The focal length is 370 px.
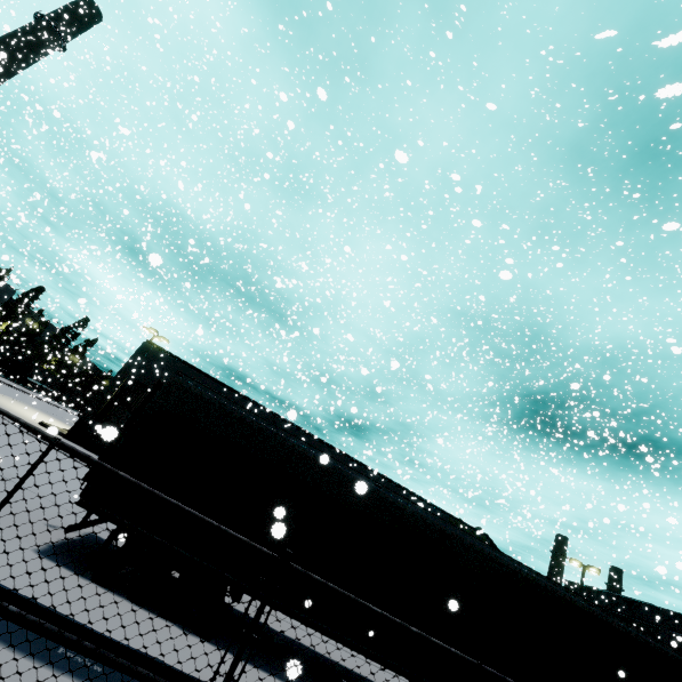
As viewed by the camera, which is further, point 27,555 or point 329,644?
point 329,644

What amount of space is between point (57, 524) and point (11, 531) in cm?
161

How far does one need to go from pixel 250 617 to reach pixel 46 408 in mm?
49200

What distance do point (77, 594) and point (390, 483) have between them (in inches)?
985

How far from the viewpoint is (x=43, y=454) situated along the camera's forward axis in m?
2.84

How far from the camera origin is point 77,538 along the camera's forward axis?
7517mm

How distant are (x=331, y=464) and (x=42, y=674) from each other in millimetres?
4989

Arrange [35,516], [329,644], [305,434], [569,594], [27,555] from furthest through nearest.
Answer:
1. [305,434]
2. [329,644]
3. [569,594]
4. [35,516]
5. [27,555]

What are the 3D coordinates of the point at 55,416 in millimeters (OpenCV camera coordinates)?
(-27694, 7455, 35128)

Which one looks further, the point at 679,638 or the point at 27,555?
the point at 679,638

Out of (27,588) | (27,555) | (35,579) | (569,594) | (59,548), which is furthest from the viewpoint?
(569,594)

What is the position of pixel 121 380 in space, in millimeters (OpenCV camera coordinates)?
(-14950, 2828, 24771)

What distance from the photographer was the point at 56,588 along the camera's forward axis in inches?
204

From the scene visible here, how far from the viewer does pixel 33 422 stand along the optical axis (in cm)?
2258

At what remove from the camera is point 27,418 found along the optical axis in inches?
895

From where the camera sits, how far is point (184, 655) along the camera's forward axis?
17.2ft

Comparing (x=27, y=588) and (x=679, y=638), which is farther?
(x=679, y=638)

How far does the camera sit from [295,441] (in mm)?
7660

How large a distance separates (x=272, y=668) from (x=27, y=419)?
23.9 m

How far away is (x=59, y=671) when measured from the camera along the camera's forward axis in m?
4.44

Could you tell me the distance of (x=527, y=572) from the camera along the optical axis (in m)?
7.92

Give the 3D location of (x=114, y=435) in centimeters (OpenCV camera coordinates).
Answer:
(-221, 94, 355)

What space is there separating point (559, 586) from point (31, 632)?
9.73 meters
